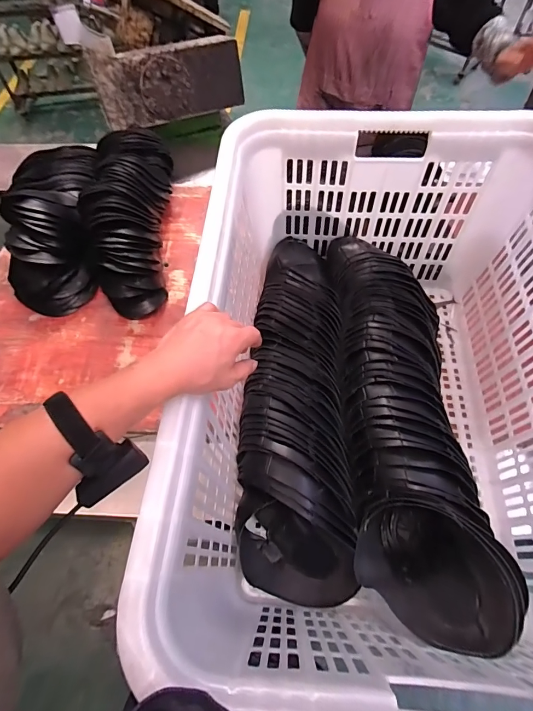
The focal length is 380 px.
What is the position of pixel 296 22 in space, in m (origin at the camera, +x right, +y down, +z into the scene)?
(0.100, -1.091, 1.238)

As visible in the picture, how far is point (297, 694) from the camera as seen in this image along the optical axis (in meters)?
0.302

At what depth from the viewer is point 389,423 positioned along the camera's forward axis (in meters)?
0.622

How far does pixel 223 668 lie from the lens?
332 mm

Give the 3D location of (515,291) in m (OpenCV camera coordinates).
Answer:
(0.466, -0.120, 0.707)

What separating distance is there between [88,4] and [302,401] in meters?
1.593

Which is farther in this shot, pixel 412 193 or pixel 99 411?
pixel 412 193

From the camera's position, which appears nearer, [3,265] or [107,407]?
[107,407]

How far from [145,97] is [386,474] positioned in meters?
1.282

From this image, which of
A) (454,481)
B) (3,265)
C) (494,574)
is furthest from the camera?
(3,265)

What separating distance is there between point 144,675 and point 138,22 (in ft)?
5.830

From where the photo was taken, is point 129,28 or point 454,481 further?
point 129,28

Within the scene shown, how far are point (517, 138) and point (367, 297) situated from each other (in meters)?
0.363

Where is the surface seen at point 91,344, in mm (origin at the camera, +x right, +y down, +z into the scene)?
(-420, -27, 905)

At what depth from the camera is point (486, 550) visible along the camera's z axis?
0.500 m

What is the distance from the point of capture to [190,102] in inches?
49.78

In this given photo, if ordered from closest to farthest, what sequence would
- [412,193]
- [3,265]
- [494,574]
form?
[494,574] < [412,193] < [3,265]

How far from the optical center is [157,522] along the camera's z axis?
0.345 m

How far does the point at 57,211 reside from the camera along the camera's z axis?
899 millimetres

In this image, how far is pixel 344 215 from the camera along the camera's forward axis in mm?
805

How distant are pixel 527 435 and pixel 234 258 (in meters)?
0.578

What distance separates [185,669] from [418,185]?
810 millimetres

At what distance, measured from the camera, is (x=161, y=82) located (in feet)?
3.915
